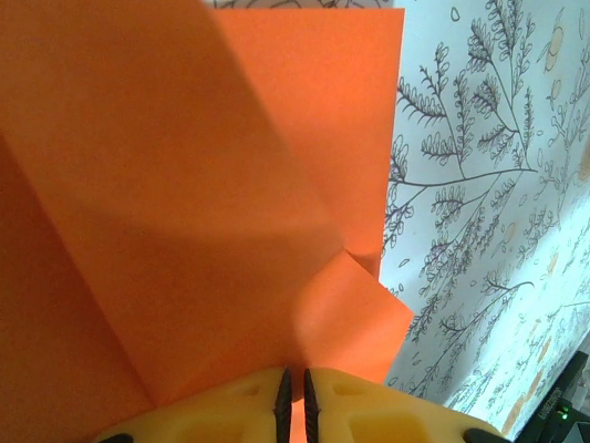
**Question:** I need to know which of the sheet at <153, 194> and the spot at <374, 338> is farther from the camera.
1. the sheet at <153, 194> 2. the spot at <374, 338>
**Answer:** 2

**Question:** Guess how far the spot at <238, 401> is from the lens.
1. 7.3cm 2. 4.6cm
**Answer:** 1

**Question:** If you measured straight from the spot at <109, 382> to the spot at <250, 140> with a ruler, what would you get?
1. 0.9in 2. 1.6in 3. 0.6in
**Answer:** 2

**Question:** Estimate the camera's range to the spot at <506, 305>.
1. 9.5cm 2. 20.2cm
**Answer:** 2

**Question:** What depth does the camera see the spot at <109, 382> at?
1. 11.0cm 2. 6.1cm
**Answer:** 2

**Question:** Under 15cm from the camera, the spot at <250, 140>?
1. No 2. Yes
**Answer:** 2

